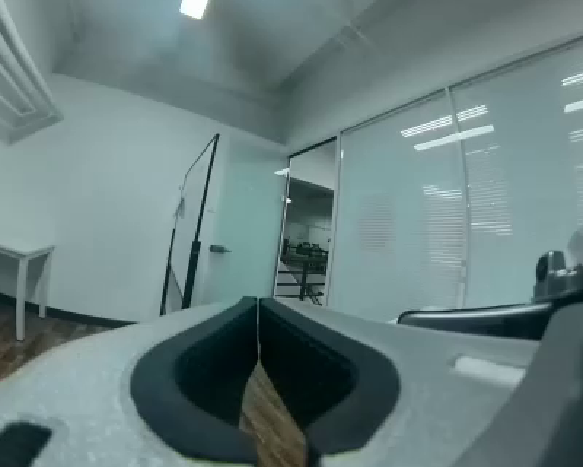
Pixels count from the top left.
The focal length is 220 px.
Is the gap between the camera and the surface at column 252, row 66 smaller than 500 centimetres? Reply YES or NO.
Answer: YES.
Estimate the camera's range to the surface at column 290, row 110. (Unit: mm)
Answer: ~2962 millimetres.
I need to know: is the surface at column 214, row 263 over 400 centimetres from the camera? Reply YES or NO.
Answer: NO.
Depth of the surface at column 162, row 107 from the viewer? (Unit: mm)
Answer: ~1916 millimetres.
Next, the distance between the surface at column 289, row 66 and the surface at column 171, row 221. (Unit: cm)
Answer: ~256.2 centimetres.
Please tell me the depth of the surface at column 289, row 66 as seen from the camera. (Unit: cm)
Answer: ~250.1 centimetres.
